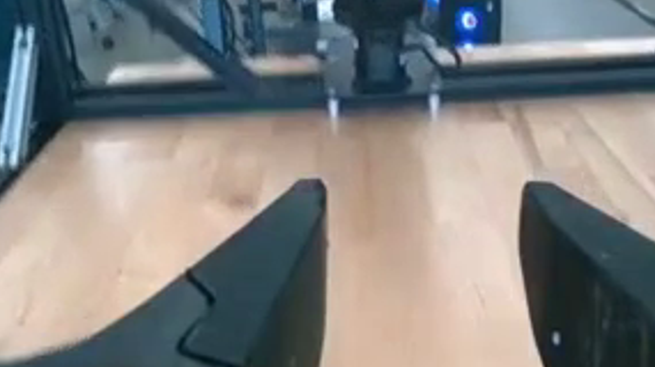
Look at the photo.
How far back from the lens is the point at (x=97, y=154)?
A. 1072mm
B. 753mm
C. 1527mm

B

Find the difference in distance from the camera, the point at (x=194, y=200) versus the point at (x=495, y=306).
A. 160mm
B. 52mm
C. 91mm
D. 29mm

A

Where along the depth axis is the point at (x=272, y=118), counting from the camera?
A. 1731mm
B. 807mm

B

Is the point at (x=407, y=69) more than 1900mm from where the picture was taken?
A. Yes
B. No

B

